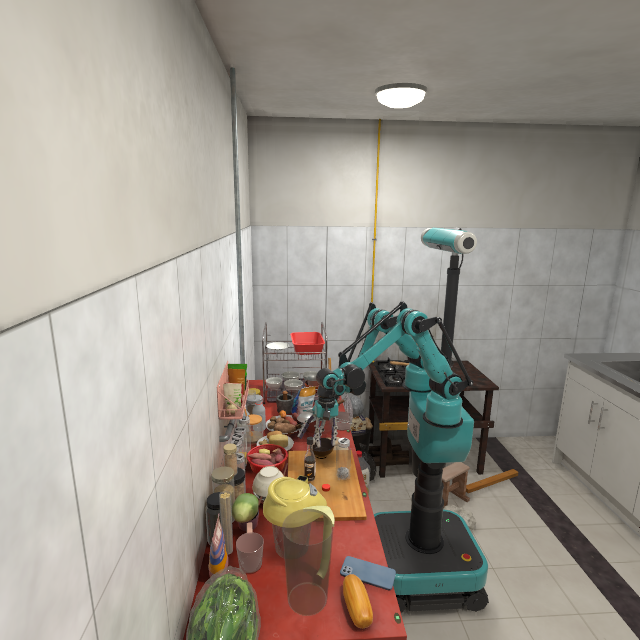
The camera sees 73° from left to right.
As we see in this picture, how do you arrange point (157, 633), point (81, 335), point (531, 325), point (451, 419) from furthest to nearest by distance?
point (531, 325), point (451, 419), point (157, 633), point (81, 335)

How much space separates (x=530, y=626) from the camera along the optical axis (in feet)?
6.771

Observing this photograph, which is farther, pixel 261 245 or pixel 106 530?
pixel 261 245

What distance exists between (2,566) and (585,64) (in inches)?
97.61

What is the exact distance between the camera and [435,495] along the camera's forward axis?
2131 mm

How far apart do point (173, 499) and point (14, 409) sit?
2.294 ft

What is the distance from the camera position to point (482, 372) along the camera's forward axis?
11.893ft

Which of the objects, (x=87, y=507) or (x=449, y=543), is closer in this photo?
(x=87, y=507)

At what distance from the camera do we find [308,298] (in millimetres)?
3365

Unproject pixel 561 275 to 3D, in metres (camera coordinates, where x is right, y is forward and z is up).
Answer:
(1.939, 3.459, 0.357)

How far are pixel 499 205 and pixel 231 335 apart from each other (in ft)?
7.725

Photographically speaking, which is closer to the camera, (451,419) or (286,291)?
(451,419)

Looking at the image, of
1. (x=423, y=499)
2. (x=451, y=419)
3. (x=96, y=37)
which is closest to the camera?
(x=96, y=37)

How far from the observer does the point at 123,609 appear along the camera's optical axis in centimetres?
73.8

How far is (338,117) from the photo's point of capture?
3032 mm

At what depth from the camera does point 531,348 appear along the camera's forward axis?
360.1 centimetres

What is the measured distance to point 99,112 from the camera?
669 mm

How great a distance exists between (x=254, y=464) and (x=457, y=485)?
1760 millimetres

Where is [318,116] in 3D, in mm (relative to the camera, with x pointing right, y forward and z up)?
(-10, 3007, 1420)

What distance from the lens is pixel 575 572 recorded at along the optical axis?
237.6 cm

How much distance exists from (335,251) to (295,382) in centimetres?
116.4

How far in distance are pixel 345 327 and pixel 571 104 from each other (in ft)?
6.781

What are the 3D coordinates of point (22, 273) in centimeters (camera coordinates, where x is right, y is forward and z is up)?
(-32.7, 47.4, 5.1)
